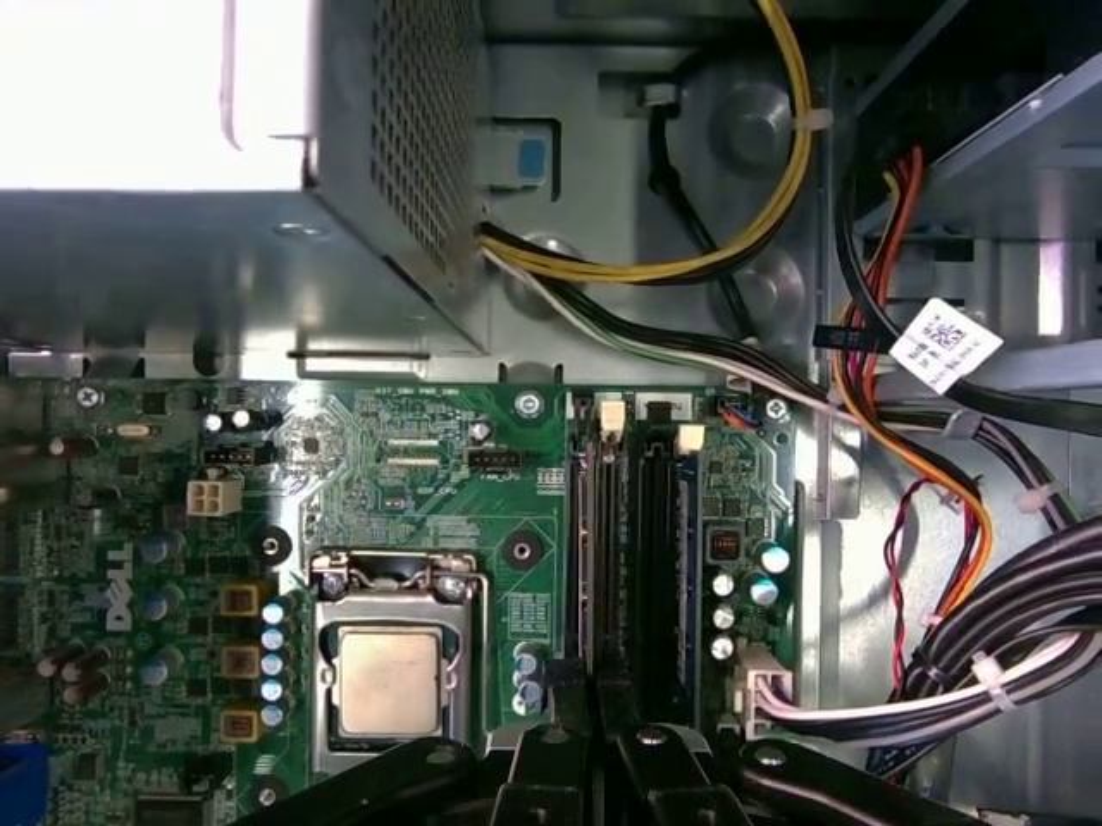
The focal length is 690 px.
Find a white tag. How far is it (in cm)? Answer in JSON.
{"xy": [942, 345], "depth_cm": 12.1}
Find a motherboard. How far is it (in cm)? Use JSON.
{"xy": [269, 584], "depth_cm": 20.0}
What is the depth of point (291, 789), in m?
0.201
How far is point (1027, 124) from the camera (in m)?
0.129
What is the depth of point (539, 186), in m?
0.212
